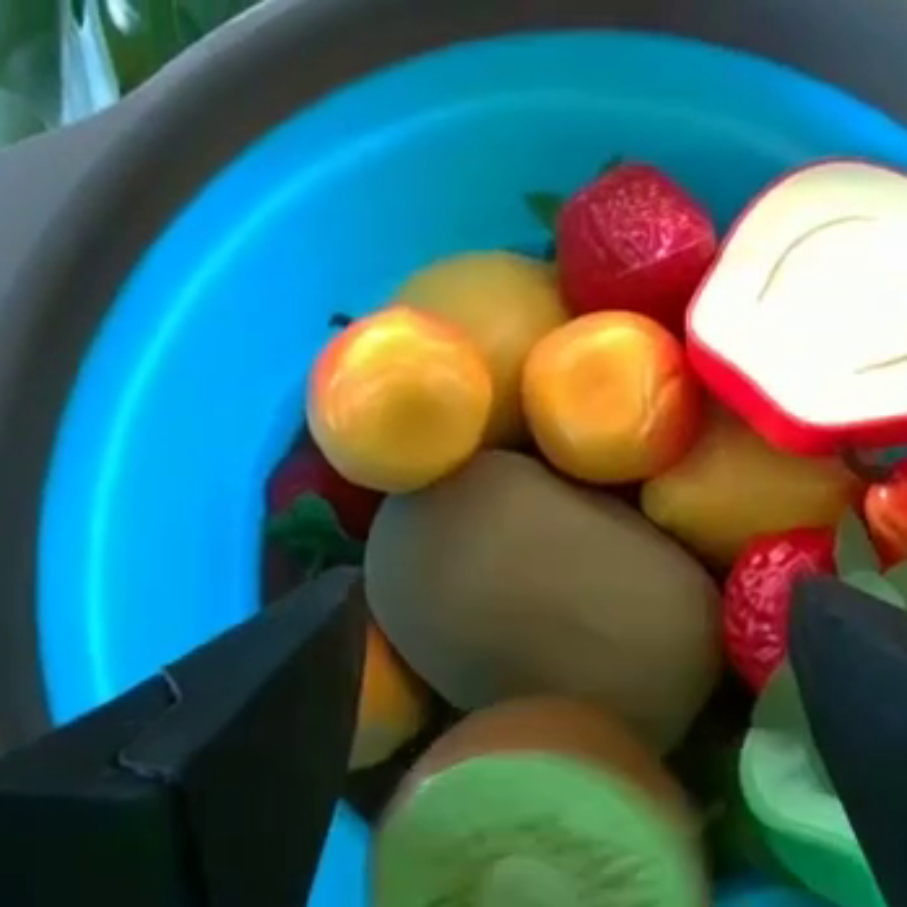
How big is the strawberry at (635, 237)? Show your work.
Actual span ≈ 2.9 cm
Opposite edges: (618, 310), (653, 166)
Span in the image = √((653 - 618)² + (310 - 166)²) = 148 px
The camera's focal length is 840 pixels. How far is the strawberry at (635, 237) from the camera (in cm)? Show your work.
Distance = focal length · actual span / span in the image = 840 · 2.9 / 148 = 16.5 cm
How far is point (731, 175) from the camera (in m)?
0.16
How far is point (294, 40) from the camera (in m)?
0.14
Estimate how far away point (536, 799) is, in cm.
11.8
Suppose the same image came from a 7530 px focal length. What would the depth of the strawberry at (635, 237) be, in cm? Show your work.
Distance = focal length · actual span / span in the image = 7530 · 2.9 / 148 = 147.5 cm
